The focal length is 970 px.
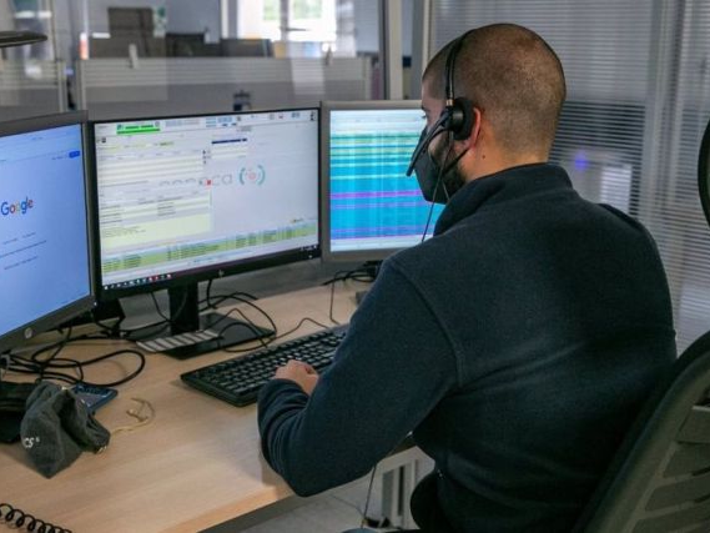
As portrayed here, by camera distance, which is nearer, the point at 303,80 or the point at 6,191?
the point at 6,191

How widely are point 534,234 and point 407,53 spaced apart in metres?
1.68

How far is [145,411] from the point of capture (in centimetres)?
170

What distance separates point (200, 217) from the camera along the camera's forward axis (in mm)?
2050

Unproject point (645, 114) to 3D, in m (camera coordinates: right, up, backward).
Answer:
(0.69, 0.36, -2.30)

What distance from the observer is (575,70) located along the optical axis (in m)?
2.45

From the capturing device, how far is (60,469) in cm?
149

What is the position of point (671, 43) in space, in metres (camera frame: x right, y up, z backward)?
(0.73, 0.51, -2.22)

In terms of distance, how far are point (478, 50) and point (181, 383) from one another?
833 mm

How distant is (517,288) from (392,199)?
1155 millimetres

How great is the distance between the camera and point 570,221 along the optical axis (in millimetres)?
1312

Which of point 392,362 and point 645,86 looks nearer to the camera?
point 392,362

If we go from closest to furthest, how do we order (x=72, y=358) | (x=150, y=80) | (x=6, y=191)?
(x=6, y=191) → (x=72, y=358) → (x=150, y=80)

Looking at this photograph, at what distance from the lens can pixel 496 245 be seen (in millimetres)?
1257

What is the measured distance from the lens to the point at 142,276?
199 cm

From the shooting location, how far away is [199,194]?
203 centimetres

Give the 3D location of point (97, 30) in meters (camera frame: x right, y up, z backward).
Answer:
(-0.71, 0.65, -2.70)

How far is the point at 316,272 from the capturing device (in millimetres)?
2631

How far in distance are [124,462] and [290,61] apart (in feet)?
4.57

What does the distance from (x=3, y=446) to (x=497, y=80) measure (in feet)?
3.20

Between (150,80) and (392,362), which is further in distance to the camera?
(150,80)

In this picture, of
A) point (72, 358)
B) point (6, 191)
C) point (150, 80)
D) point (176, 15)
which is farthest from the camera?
point (176, 15)

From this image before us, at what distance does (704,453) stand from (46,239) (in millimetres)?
1152
